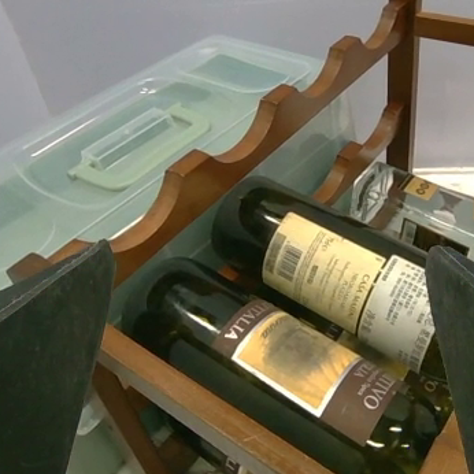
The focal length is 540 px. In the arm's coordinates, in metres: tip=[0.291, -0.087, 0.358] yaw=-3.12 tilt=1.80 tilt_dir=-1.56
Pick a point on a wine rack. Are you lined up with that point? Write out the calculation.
Wine rack: at (132, 381)
Going straight down, the gripper lands at: (293, 439)
Offset right in the image: about -0.074 m
Offset up in the image: about 0.034 m
Image right, in the arm's axes = (cos(yaw), sin(yaw)) = (cos(-3.12), sin(-3.12)) = (-1.000, -0.022)
Image up, in the arm's axes = (-sin(yaw), cos(yaw)) = (0.022, -1.000)
Move = offset right * image right + offset up * image up = -0.074 * (-1.000, -0.022) + 0.034 * (0.022, -1.000) = (0.075, -0.032) m
New position = tip + move = (0.291, -0.087) + (0.075, -0.032) = (0.366, -0.119) m
Length of the move = sqrt(0.075^2 + (-0.032)^2) = 0.082 m
Lined up (within 0.02 m)? 0.082 >= 0.02, so no
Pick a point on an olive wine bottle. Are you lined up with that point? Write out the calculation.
Olive wine bottle: at (321, 258)
Going straight down, the gripper lands at: (293, 439)
Offset right in the image: about 0.014 m
Offset up in the image: about 0.154 m
Image right, in the arm's axes = (cos(yaw), sin(yaw)) = (cos(-3.12), sin(-3.12)) = (-1.000, -0.022)
Image up, in the arm's axes = (-sin(yaw), cos(yaw)) = (0.022, -1.000)
Move = offset right * image right + offset up * image up = 0.014 * (-1.000, -0.022) + 0.154 * (0.022, -1.000) = (-0.011, -0.154) m
New position = tip + move = (0.291, -0.087) + (-0.011, -0.154) = (0.280, -0.241) m
Length of the move = sqrt((-0.011)^2 + (-0.154)^2) = 0.154 m
Lined up (within 0.02 m)? 0.154 >= 0.02, so no
